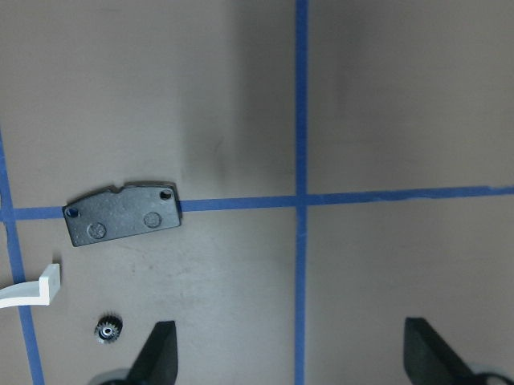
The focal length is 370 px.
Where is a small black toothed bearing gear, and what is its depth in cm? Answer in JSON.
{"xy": [108, 329], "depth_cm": 33.2}
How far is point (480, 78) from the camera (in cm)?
32.0
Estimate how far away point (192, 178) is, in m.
0.314
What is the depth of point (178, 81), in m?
0.295
